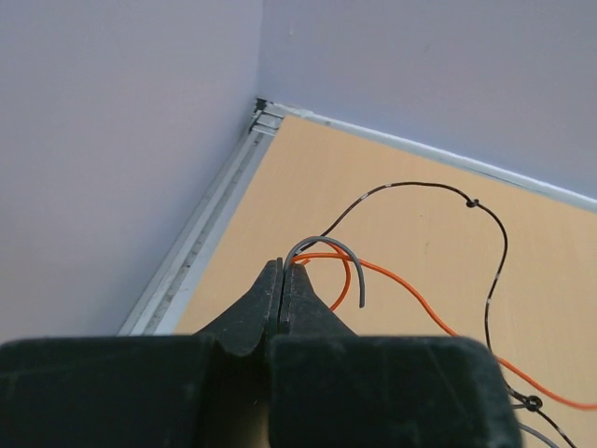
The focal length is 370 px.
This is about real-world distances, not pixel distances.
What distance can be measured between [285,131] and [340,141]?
0.078 m

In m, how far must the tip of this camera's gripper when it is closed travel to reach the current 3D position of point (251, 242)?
0.236

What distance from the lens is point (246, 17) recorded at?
16.30 inches

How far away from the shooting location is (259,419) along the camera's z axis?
6.5 cm

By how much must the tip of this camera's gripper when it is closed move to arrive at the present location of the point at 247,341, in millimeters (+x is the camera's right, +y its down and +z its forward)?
(-5, 6, -78)

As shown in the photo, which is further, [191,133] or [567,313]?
[567,313]

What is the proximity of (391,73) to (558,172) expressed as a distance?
284mm

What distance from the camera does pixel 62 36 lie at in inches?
7.00

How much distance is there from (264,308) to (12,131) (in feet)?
0.516

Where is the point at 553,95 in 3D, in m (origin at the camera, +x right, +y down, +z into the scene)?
(0.315, -0.166, 0.450)

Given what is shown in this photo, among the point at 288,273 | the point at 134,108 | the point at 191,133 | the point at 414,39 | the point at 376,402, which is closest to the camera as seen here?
the point at 376,402

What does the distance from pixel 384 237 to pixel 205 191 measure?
220mm

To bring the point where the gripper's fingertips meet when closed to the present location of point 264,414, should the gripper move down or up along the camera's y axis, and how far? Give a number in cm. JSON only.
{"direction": "down", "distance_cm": 1.9}

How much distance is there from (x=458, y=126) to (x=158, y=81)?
0.411 m

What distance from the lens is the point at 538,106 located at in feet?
1.526

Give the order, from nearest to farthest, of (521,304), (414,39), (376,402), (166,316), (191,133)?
1. (376,402)
2. (166,316)
3. (191,133)
4. (521,304)
5. (414,39)

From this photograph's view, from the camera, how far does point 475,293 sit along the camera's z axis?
1.277ft

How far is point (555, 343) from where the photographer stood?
0.369 m

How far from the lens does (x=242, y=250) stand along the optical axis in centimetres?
37.2

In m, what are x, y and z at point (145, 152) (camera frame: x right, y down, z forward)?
(-0.123, -0.061, 0.287)

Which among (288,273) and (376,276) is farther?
(376,276)

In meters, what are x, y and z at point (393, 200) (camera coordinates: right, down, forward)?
(0.115, -0.036, 0.456)

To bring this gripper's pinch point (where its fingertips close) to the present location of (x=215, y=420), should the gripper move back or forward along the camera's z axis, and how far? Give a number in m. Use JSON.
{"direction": "back", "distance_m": 0.105}

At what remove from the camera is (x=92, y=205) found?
9.50 inches

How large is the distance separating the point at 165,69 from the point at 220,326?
25.7 cm

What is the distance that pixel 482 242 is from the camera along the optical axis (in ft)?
1.436

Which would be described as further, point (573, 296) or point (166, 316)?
point (573, 296)
